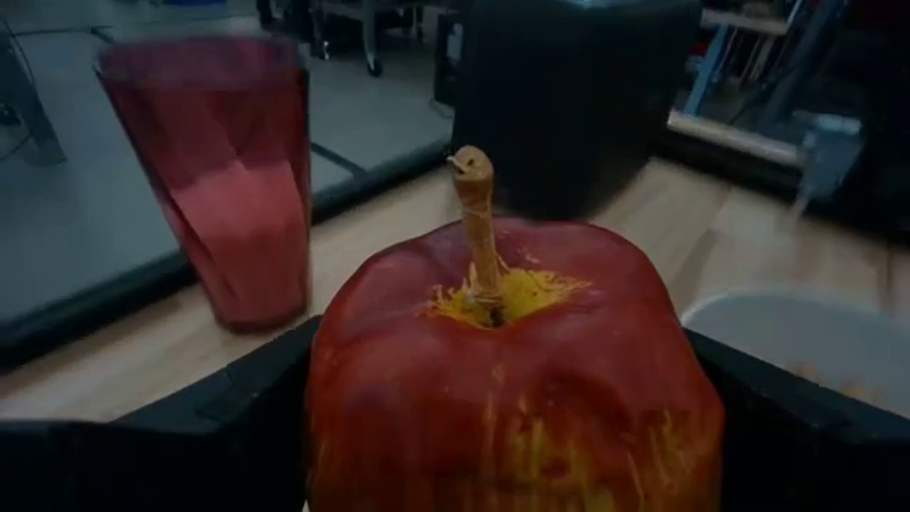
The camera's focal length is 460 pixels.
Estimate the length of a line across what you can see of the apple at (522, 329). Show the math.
Physical span ≈ 6.0 cm
Opposite edges: (319, 329), (681, 329)
Span in the image = 681 − 319 = 362 px
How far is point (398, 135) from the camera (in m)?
2.642
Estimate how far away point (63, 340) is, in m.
0.262
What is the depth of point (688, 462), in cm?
6.2
